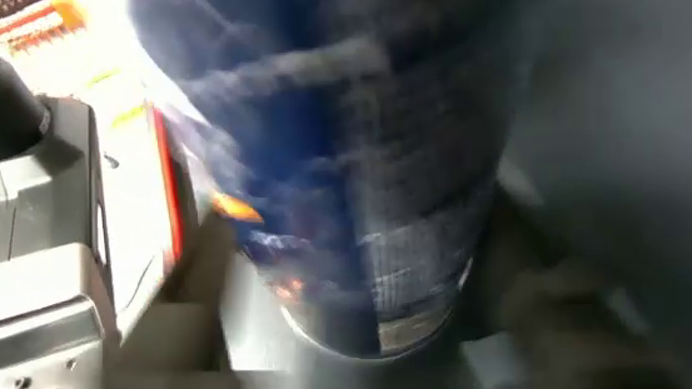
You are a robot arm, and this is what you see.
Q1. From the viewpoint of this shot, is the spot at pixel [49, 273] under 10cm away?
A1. Nope.

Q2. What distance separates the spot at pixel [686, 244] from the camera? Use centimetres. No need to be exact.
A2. 15cm.

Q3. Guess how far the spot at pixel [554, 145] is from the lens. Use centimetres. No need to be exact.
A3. 18cm.

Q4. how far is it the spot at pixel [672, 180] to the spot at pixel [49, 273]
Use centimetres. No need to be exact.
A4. 41cm.

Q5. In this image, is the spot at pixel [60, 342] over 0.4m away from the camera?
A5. Nope.

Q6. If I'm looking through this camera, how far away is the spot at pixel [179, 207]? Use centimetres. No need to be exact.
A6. 19cm.

